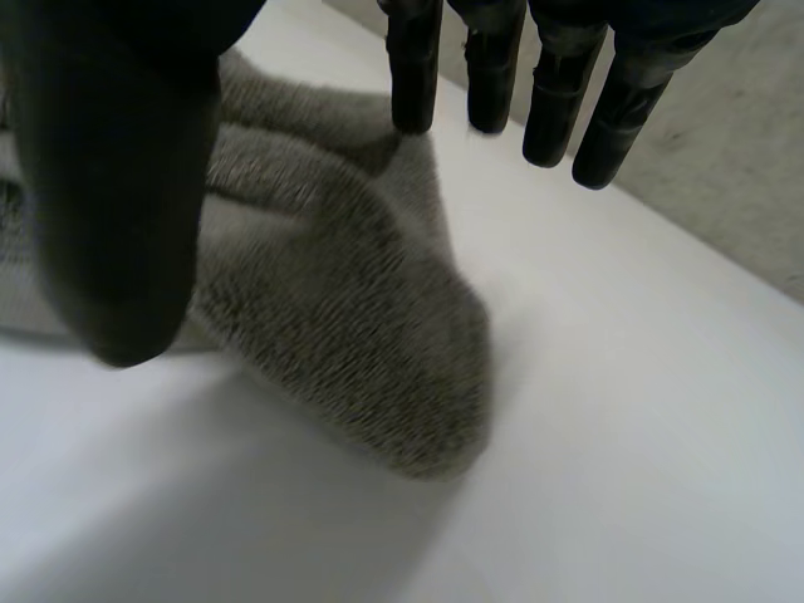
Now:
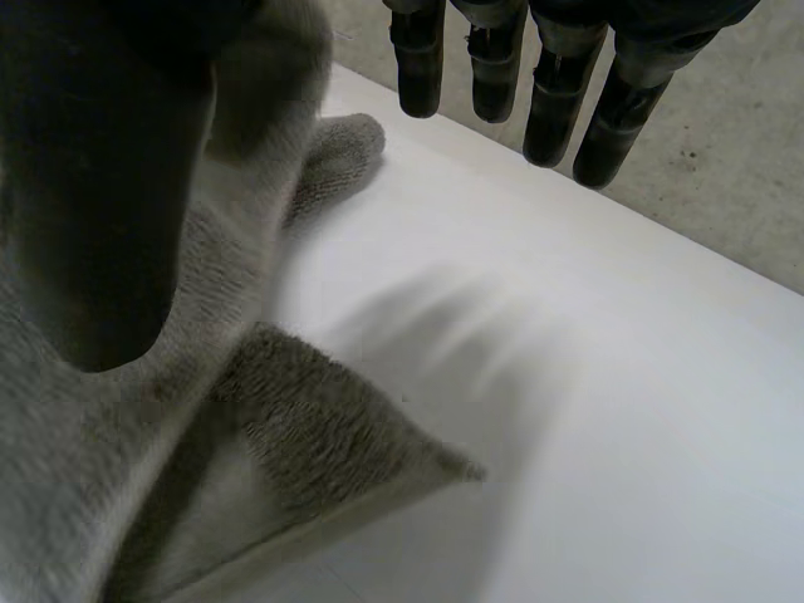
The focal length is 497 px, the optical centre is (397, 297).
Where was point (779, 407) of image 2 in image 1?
[722, 369]
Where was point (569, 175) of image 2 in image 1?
hidden
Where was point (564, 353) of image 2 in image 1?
[538, 305]
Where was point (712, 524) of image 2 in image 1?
[651, 457]
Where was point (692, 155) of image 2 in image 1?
[674, 137]
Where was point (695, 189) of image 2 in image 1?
[673, 169]
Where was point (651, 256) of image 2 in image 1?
[625, 229]
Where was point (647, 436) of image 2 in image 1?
[604, 382]
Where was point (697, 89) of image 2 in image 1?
[686, 73]
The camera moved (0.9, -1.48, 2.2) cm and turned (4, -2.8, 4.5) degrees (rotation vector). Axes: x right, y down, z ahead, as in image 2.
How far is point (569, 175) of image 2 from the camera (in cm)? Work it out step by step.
Match in image 1: hidden, so can't triangulate
Depth by eye ≈ 58.1 cm
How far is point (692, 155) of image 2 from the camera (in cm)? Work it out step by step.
Match in image 1: (674, 137)
Lens distortion: small
With the camera's turn undone = (674, 137) rotated by (-4, 2.8, -4.5) degrees = (688, 148)
Parallax in y = 148 − 155 = -7 px, too small to triangulate
Depth by eye ≈ 51.6 cm
